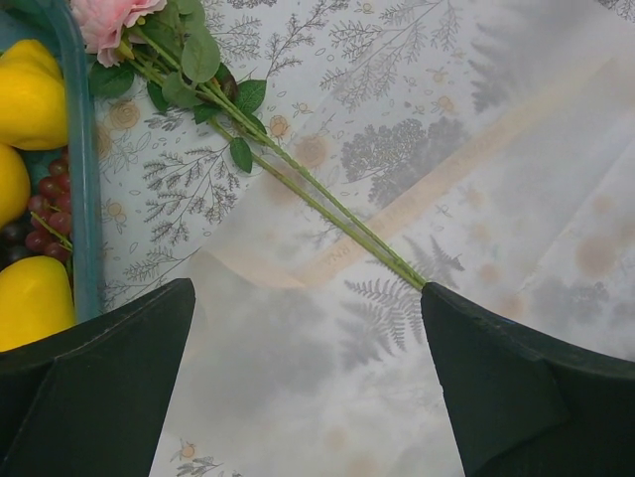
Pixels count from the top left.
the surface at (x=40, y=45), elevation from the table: 0.040 meters
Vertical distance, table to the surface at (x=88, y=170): 0.082 meters
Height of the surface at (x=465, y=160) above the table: 0.000 meters
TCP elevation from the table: 0.222 meters
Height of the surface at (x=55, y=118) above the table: 0.066 meters
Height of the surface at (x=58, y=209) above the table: 0.025 meters
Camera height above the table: 0.371 meters
